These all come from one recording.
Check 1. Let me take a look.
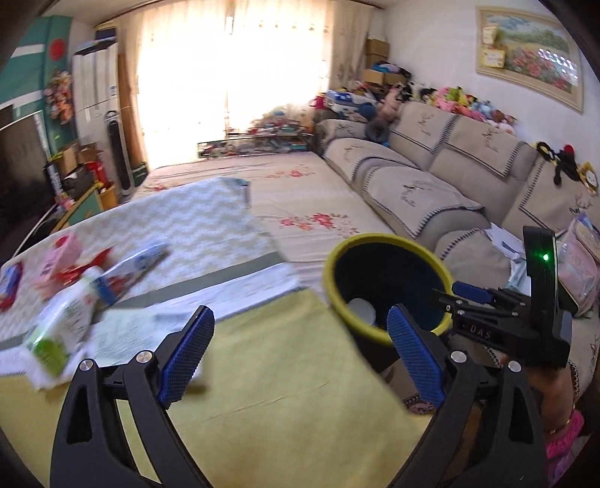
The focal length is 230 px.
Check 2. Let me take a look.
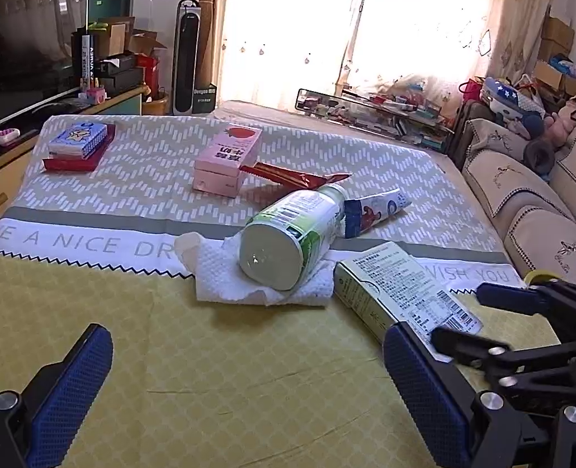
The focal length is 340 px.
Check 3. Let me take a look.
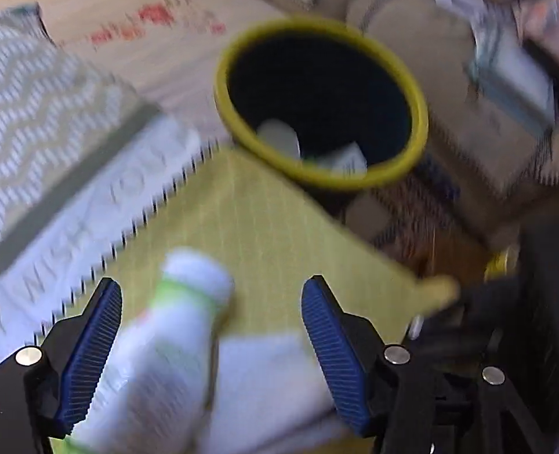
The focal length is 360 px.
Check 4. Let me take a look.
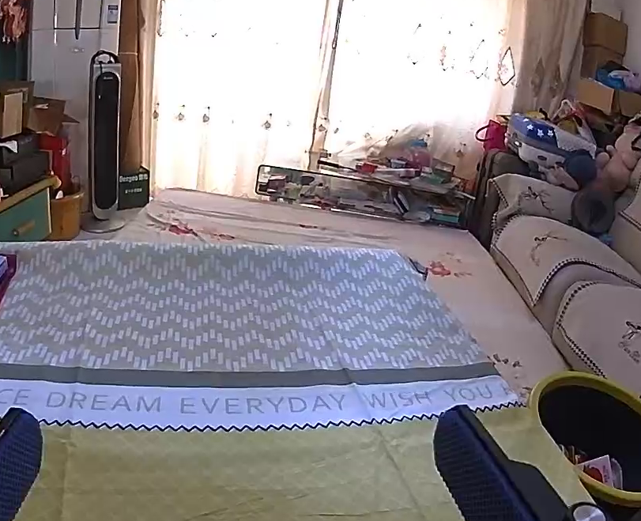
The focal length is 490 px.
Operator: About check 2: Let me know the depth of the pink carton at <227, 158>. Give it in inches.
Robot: About 14.0 inches
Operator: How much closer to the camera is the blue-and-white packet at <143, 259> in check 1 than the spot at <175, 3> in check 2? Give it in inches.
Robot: 66.6 inches
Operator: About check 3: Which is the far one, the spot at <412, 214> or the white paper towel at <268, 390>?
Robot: The spot at <412, 214>
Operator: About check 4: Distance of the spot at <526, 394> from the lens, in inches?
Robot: About 53.5 inches
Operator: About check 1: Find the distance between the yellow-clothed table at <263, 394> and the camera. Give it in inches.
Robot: About 6.6 inches
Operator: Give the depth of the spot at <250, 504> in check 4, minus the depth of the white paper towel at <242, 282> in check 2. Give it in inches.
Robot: 1.9 inches
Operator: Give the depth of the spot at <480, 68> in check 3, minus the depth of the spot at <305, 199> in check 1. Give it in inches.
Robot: -32.4 inches
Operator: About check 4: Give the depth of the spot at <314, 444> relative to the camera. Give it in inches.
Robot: About 14.0 inches
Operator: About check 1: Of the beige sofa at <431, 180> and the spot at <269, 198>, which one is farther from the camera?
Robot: The spot at <269, 198>
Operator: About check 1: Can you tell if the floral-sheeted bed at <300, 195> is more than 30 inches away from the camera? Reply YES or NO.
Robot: YES
